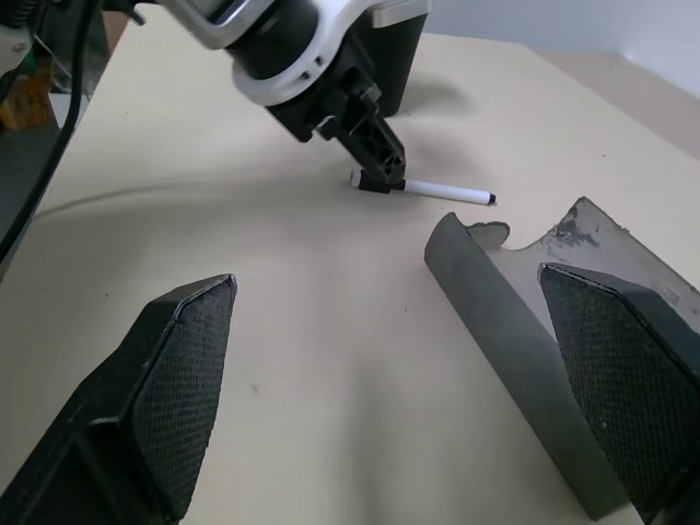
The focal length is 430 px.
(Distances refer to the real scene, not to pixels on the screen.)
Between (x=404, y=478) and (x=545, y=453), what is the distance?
0.065 meters

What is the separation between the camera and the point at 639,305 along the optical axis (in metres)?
0.070

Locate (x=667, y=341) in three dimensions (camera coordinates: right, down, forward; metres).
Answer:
(0.048, 0.012, 0.063)

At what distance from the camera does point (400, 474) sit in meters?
0.171

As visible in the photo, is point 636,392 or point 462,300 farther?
point 462,300

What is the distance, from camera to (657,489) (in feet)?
0.209

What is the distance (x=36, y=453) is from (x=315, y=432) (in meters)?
0.137

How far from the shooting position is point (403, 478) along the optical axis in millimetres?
170

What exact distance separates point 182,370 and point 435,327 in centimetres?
17.9

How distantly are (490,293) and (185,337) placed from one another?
0.555 ft

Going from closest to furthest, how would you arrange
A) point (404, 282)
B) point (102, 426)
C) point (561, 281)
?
1. point (102, 426)
2. point (561, 281)
3. point (404, 282)

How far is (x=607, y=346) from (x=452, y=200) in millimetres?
255

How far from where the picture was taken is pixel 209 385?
8.3cm

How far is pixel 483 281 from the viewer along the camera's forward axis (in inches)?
8.39

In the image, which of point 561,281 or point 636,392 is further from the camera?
point 561,281

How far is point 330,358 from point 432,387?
5.0 cm

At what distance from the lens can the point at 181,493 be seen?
0.069 metres

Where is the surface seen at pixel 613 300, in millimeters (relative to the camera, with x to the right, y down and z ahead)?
(47, 7, 74)

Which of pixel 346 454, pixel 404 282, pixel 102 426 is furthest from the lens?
pixel 404 282

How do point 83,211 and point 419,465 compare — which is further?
point 83,211

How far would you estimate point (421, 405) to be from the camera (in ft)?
0.640

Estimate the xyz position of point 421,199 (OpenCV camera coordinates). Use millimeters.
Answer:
(56, -46, 317)

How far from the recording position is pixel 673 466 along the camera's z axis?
61mm
